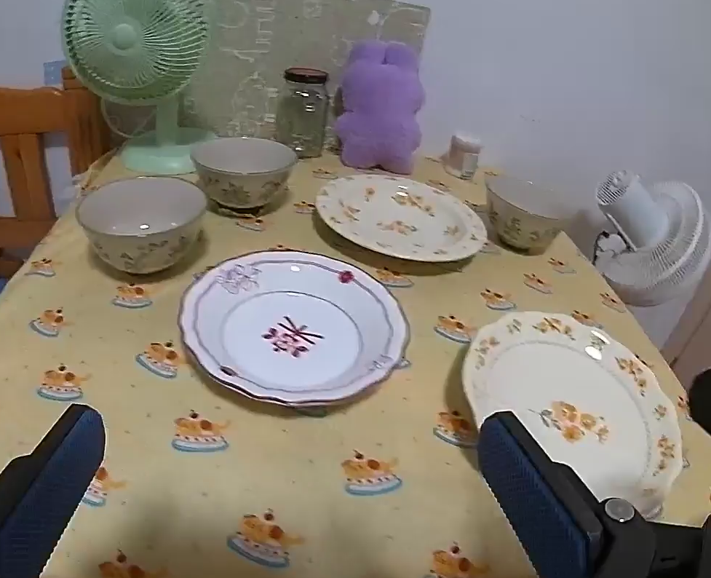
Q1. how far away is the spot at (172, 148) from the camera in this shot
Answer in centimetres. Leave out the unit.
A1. 61.6

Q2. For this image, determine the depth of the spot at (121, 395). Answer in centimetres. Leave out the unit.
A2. 28.3

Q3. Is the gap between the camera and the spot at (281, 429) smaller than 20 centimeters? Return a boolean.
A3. false

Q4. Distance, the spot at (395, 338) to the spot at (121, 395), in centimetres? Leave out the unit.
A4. 20.9

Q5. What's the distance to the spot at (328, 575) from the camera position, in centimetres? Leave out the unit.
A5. 21.4

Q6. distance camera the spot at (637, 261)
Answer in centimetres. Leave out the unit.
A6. 77.5

